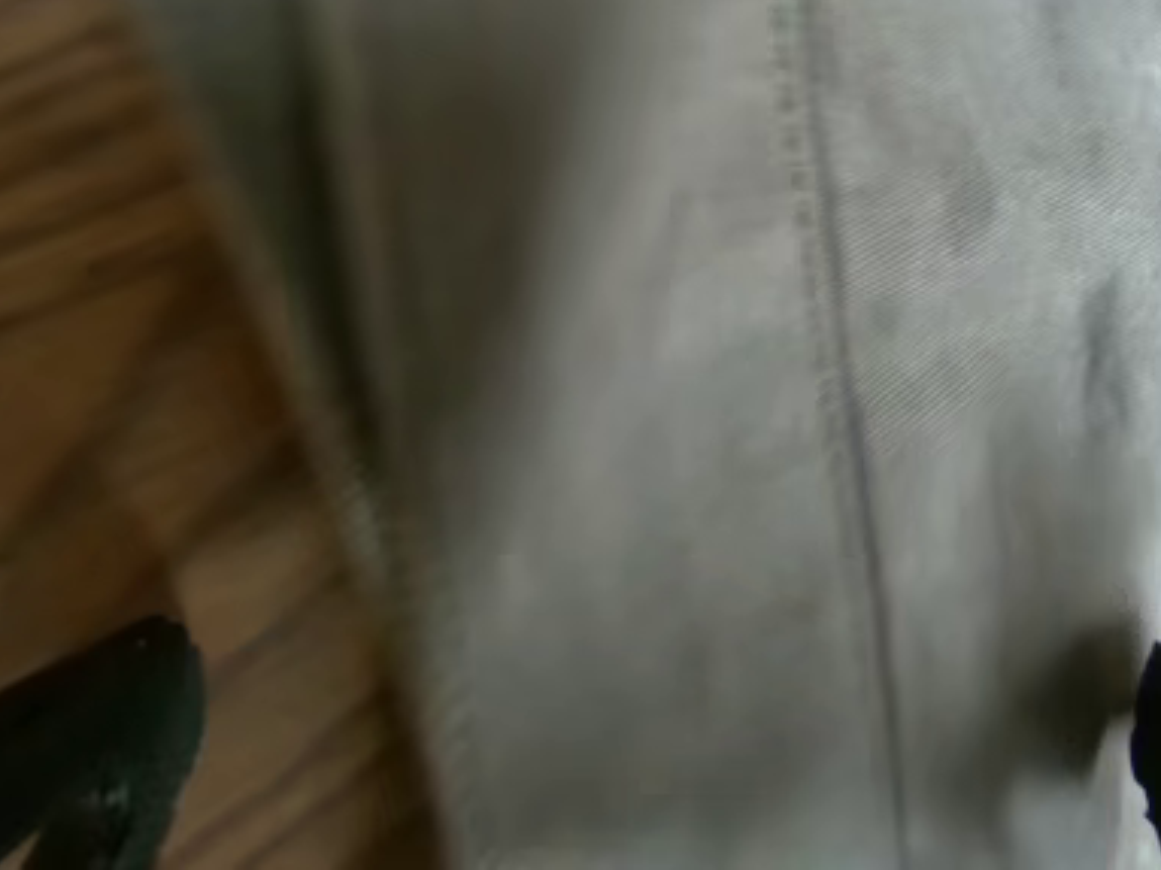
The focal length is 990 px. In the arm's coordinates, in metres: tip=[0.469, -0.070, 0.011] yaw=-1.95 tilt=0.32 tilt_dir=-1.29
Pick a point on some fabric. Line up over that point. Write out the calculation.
Fabric: at (913, 262)
Going straight down, the gripper lands at: (638, 612)
Offset right in the picture ≈ 0.030 m
Offset up in the picture ≈ 0.037 m
Picture right, in the arm's axes = (cos(yaw), sin(yaw)) = (cos(-1.95), sin(-1.95)) = (-0.370, -0.929)
Picture up, in the arm's axes = (-sin(yaw), cos(yaw)) = (0.929, -0.370)
Move = offset right × picture right + offset up × picture up = 0.030 × (-0.370, -0.929) + 0.037 × (0.929, -0.370) = (0.023, -0.042) m
Goal = tip + move = (0.469, -0.070) + (0.023, -0.042) = (0.492, -0.112) m
Distance to move = √(0.023² + (-0.042)²) = 0.048 m
Lined up to begin with (within 0.02 m)? 0.048 ≥ 0.02, so no
